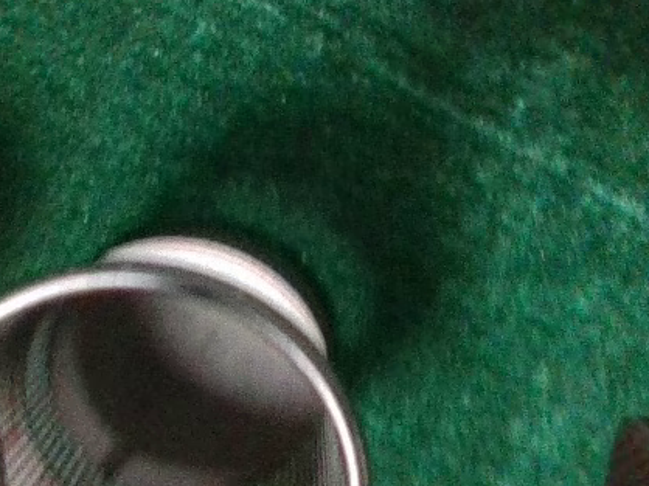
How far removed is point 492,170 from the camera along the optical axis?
0.26 m

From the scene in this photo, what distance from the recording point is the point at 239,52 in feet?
0.83

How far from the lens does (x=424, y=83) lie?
256 mm

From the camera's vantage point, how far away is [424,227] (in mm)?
262

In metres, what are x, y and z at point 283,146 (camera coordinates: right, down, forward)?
(-0.011, -0.026, 0.257)

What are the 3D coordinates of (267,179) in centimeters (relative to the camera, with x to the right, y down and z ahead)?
(-1.6, -1.8, 25.8)

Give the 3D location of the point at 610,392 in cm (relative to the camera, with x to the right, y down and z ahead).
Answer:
(8.0, 4.2, 27.1)

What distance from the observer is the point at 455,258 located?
0.865ft

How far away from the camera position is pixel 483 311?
0.873ft

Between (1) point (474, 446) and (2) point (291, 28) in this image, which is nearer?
(2) point (291, 28)

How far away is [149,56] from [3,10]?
0.04m

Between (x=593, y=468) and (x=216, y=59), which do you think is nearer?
(x=216, y=59)

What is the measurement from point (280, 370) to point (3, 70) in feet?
0.36

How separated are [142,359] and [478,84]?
4.65 inches

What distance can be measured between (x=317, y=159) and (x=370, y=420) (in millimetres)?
76

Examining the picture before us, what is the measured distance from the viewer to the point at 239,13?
251 millimetres

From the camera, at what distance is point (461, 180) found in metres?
0.26

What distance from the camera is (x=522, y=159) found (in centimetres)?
26.0

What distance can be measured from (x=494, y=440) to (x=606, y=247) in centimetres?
6.2

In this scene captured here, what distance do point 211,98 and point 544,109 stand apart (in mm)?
89

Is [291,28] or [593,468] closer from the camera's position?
[291,28]
